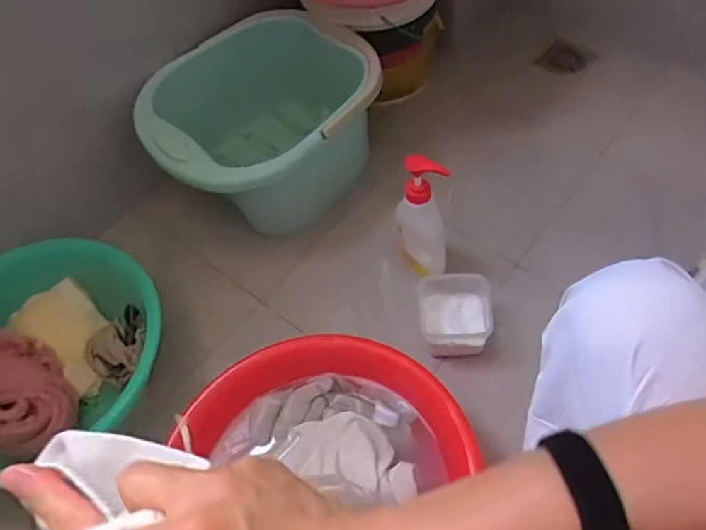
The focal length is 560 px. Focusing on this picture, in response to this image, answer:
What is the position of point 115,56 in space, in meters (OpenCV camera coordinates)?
(-0.343, -0.303, 0.841)

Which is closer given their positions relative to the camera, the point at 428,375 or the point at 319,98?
the point at 428,375

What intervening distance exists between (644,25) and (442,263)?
704 mm

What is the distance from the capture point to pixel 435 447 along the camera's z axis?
703mm

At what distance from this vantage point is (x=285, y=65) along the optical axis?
3.331 feet

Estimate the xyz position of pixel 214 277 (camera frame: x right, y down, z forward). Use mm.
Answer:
(-226, 21, 938)

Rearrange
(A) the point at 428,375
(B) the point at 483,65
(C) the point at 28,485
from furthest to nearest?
(B) the point at 483,65, (A) the point at 428,375, (C) the point at 28,485

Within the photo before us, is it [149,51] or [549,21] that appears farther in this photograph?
[549,21]

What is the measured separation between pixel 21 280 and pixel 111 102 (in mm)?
290

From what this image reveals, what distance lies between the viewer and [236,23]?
3.079 ft

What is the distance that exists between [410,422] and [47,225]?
0.606m

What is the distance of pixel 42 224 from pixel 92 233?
69 millimetres

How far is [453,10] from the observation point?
109.9cm

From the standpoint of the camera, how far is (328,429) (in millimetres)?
721

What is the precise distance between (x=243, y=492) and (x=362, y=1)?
85.8 cm

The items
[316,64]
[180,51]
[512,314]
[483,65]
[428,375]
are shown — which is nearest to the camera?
[428,375]

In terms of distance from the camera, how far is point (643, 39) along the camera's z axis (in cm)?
108.5

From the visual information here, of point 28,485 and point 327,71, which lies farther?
point 327,71

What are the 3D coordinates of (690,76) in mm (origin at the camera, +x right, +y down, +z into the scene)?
(644, -360, 1015)

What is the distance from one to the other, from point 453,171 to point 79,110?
57.3cm

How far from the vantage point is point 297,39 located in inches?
38.77

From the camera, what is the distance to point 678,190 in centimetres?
102.7

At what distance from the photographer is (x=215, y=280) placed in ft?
3.073
